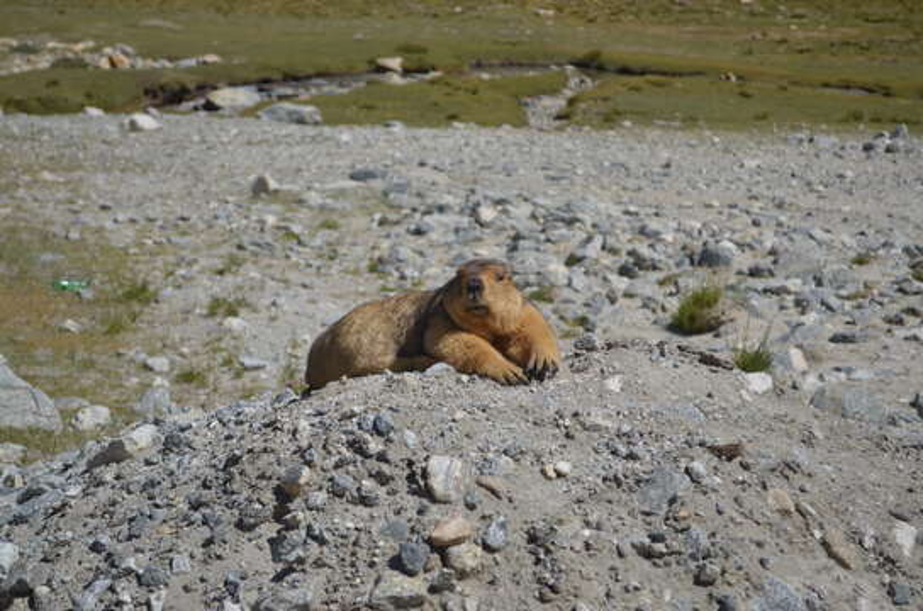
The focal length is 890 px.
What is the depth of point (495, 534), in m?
5.828
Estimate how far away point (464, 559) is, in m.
5.672
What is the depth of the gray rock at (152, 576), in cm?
586.7
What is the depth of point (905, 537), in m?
6.412
